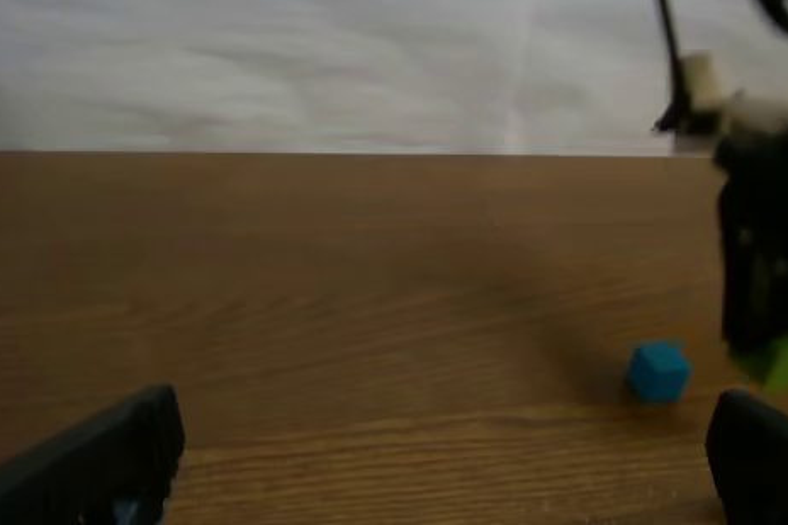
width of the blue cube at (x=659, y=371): 3.6 centimeters
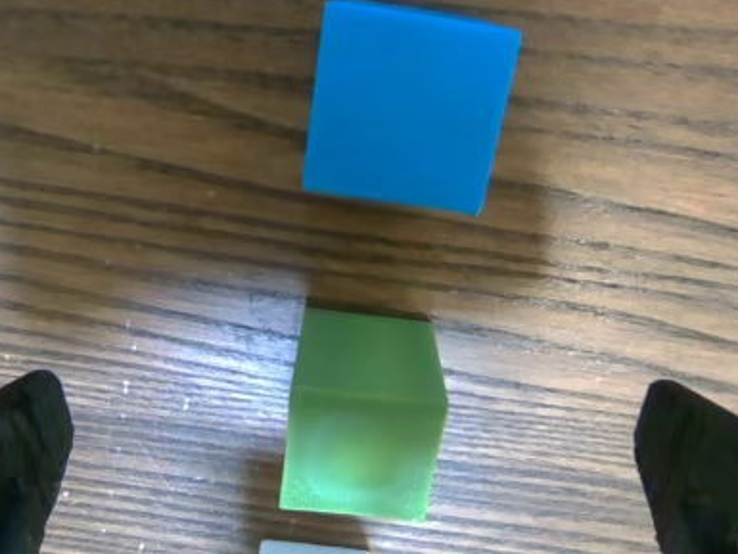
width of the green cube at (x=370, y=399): 2.5 centimeters
